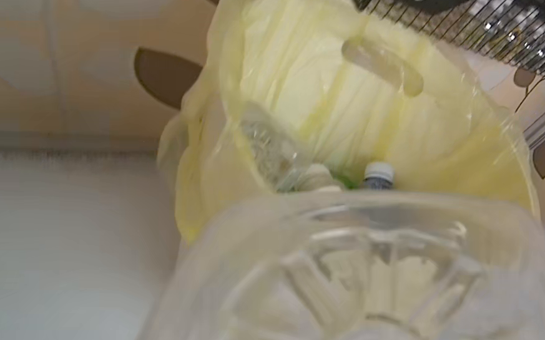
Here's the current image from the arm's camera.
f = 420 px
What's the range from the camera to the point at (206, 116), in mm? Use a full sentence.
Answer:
The point at (206, 116) has a depth from the camera of 254 millimeters.
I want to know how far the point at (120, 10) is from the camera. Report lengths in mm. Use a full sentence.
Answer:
The distance from the camera to the point at (120, 10) is 469 millimeters.
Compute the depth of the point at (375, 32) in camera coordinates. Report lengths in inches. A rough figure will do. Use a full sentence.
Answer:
Along the camera's viewing axis, the point at (375, 32) is 15 inches out.
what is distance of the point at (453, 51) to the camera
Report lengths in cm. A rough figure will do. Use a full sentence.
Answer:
Along the camera's viewing axis, the point at (453, 51) is 38 centimeters out.
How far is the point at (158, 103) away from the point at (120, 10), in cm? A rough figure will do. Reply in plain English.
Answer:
Straight-line distance, the point at (158, 103) to the point at (120, 10): 12 centimeters.
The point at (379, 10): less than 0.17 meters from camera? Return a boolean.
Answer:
False
